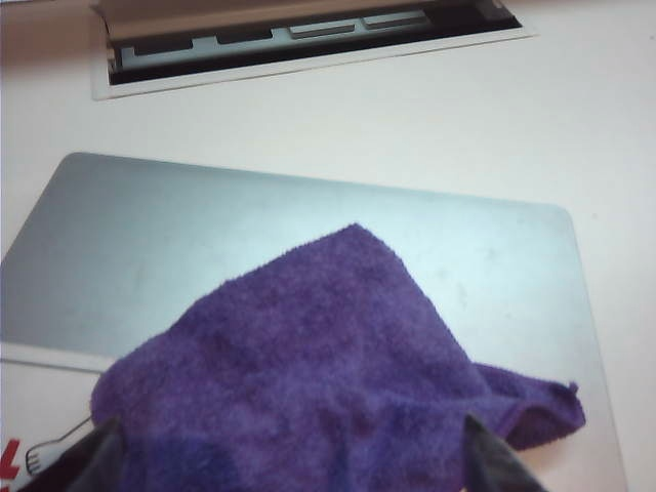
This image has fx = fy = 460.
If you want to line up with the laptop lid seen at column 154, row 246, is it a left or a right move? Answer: left
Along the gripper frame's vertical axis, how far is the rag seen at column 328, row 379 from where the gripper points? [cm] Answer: down 5.4 centimeters
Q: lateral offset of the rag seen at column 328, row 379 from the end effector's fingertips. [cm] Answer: right 0.5 centimeters
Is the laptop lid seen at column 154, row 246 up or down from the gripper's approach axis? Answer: down
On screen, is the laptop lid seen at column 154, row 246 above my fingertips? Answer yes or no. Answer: yes
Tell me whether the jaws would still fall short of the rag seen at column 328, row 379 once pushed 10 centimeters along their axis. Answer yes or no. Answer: no
